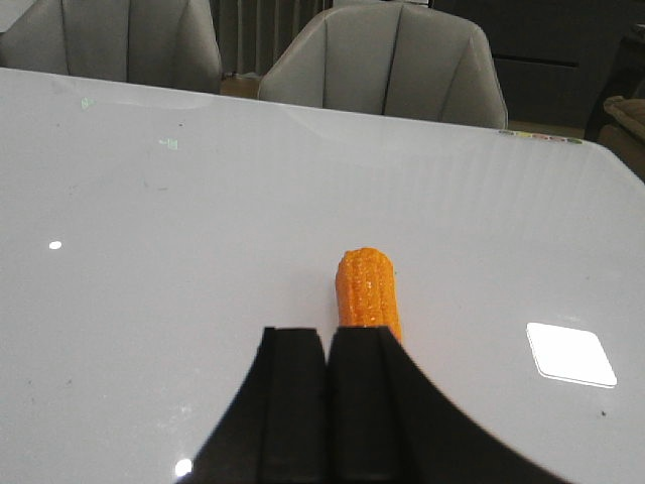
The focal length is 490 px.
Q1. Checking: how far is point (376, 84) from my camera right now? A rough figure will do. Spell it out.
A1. one hundred three centimetres

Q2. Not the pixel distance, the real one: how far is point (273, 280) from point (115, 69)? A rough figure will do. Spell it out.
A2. ninety-nine centimetres

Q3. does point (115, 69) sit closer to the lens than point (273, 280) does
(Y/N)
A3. N

